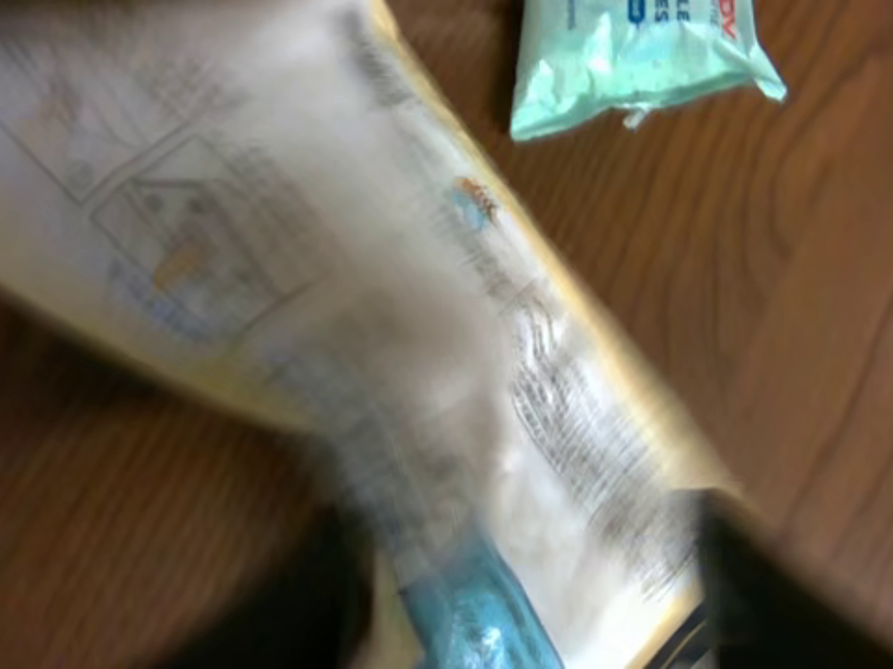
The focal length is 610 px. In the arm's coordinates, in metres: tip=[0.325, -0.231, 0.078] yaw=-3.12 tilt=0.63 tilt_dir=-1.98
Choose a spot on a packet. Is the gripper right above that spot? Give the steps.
Packet: at (626, 54)
Going straight down, the gripper lands at: (425, 490)
Error right in the picture ≈ 0.051 m
Error up in the picture ≈ 0.126 m
Picture right, in the arm's axes = (cos(yaw), sin(yaw)) = (cos(-3.12), sin(-3.12)) = (-1.000, -0.022)
Picture up, in the arm's axes = (-sin(yaw), cos(yaw)) = (0.022, -1.000)
Move = error right × picture right + error up × picture up = 0.051 × (-1.000, -0.022) + 0.126 × (0.022, -1.000) = (-0.048, -0.127) m
Target = tip + move = (0.325, -0.231) + (-0.048, -0.127) = (0.277, -0.358) m
Length of the move = √((-0.048)² + (-0.127)²) = 0.136 m
Lined up (within 0.02 m)? 0.136 ≥ 0.02, so no
